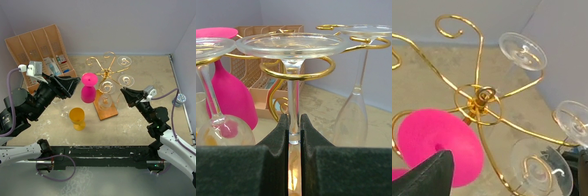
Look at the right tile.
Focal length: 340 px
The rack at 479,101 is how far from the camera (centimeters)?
Looks like 36.4 centimeters.

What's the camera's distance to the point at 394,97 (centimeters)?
Somewhere near 75.2 centimeters.

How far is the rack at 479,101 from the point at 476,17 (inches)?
Roughly 25.3 inches.

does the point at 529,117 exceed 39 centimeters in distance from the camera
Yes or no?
Yes.

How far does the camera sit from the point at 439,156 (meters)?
I'd say 0.134 meters.

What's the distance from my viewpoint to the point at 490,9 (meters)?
0.962 meters, roughly.

